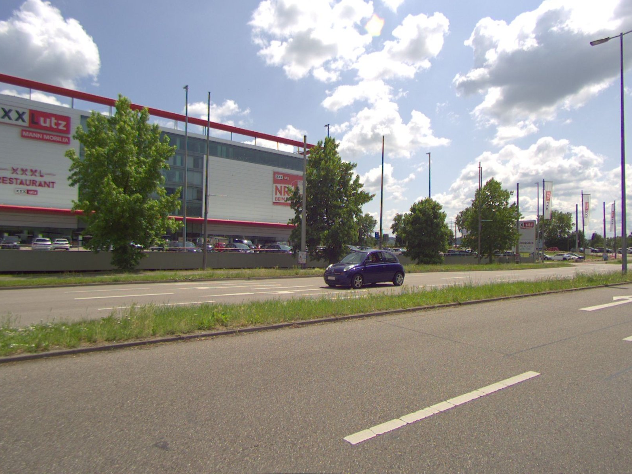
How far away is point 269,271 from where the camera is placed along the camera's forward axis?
22404mm

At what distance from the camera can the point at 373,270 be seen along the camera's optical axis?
52.8 feet

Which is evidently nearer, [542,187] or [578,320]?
[578,320]

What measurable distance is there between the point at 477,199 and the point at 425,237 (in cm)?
1248

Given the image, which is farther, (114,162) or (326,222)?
(326,222)

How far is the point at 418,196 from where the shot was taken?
136 feet

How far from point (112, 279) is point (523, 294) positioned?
53.0ft

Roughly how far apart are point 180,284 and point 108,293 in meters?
3.60

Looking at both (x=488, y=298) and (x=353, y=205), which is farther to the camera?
(x=353, y=205)

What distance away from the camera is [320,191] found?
103 ft

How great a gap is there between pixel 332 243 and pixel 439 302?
2331cm

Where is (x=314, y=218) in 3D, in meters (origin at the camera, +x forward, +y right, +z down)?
(32.39, -0.15, -1.51)

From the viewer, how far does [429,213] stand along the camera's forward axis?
39.3m

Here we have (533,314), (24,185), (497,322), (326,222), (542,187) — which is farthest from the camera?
(24,185)

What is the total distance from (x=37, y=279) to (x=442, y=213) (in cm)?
3525

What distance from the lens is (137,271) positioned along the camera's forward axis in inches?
743

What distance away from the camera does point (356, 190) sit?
3102 cm

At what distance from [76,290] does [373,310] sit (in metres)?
10.5

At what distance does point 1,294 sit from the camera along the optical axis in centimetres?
1163

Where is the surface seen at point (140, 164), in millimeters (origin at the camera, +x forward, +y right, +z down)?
(23931, -10938, -4322)

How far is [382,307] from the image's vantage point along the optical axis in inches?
325

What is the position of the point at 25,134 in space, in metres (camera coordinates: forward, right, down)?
(65.71, -50.34, -17.14)

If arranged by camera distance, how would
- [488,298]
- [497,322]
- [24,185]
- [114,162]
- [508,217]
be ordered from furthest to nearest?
[24,185] → [508,217] → [114,162] → [488,298] → [497,322]
